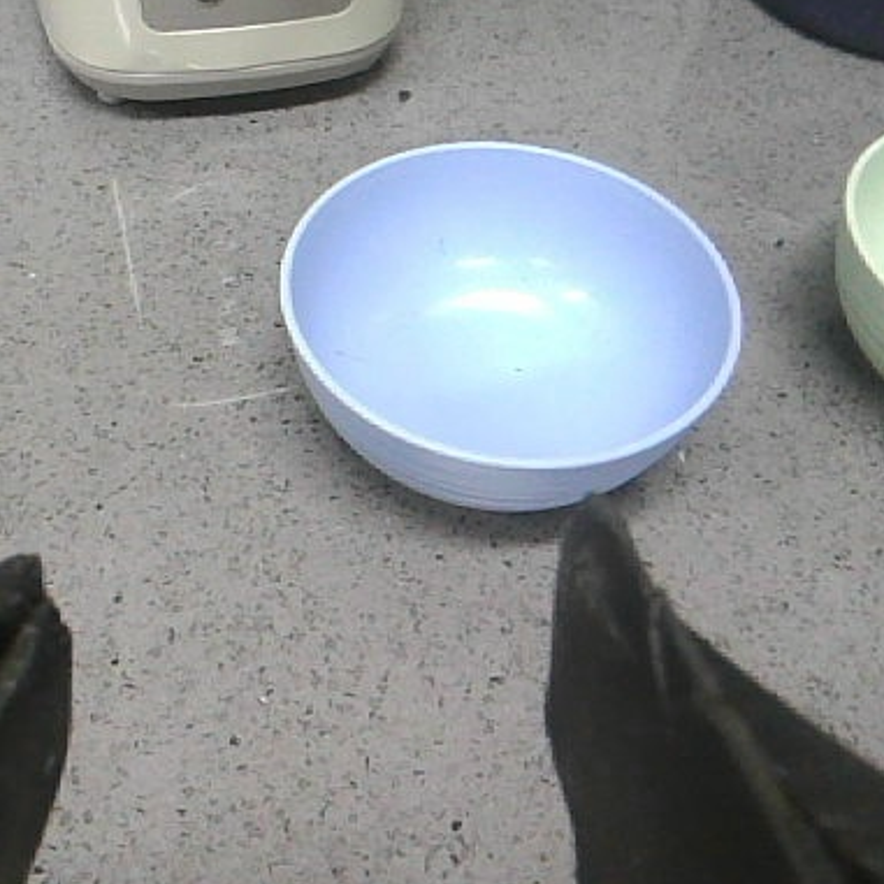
[request] Compute the depth of the blue bowl located at (513, 319) in camera coordinates. Give it in inches.
[reply] 15.2 inches.
[request] Sideways, where's the blue bowl located at (513, 319) compared to the fingertips in inches?
[reply] 2.6 inches right.
